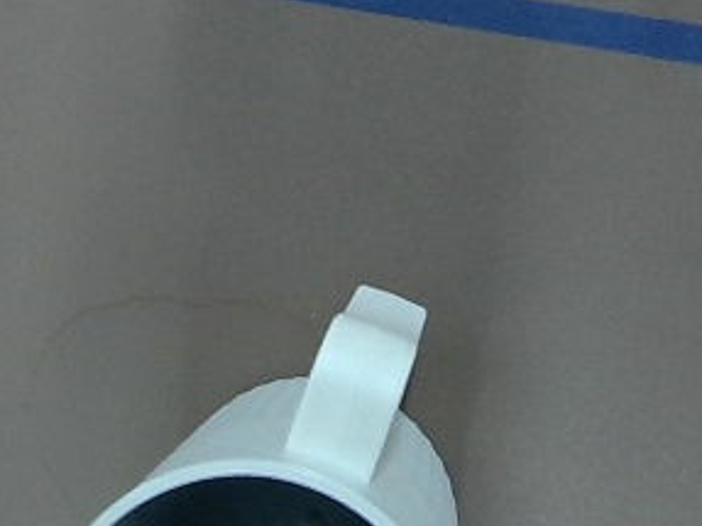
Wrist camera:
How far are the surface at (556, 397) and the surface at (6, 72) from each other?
17.6 centimetres

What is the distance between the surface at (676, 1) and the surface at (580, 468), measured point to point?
12.4 centimetres

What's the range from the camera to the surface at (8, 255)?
31.9 centimetres

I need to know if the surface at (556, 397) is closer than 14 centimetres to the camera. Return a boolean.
false

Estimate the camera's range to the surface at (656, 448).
30.5 centimetres

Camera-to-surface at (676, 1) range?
29.3 centimetres

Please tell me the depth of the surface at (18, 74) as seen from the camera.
31.3 centimetres

